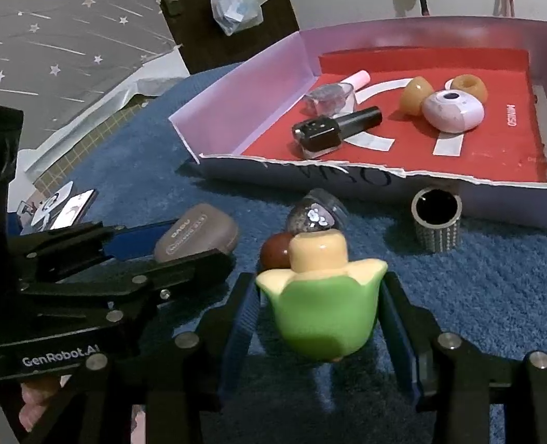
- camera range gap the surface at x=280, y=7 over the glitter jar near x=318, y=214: 113 cm
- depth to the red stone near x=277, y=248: 16 cm
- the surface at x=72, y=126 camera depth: 68 cm
